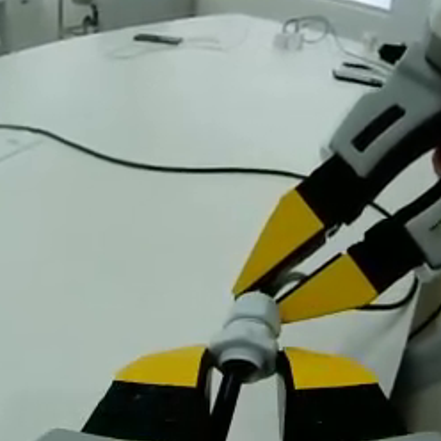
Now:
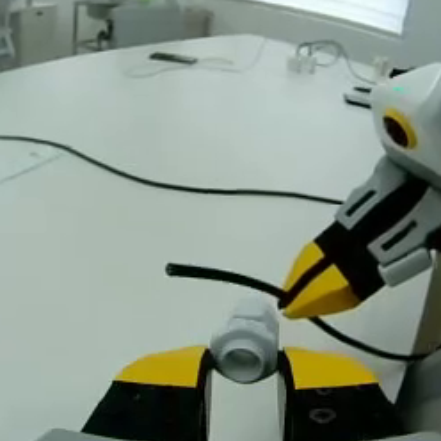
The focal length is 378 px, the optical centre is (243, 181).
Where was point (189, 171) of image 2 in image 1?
[174, 151]
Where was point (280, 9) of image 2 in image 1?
out of view
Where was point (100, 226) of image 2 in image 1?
[82, 212]
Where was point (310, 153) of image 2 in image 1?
[299, 130]
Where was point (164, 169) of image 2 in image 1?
[148, 151]
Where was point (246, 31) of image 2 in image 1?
[232, 10]
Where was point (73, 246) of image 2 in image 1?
[55, 233]
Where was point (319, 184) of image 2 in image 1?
[308, 160]
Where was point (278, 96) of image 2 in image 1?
[265, 74]
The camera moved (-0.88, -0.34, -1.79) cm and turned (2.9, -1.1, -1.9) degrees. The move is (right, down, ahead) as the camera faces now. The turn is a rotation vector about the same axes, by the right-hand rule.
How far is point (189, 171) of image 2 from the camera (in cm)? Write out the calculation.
Match in image 1: (174, 151)
Lens distortion: small
Corrected for the turn = (174, 151) rotated by (-2.9, 1.1, 1.9) degrees = (182, 168)
Shift in x = 182 − 189 = -7 px, too small to triangulate
Depth by eye ≈ 60.0 cm
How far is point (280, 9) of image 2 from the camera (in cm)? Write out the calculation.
Match in image 1: out of view, so can't triangulate
Depth by eye ≈ 251.8 cm
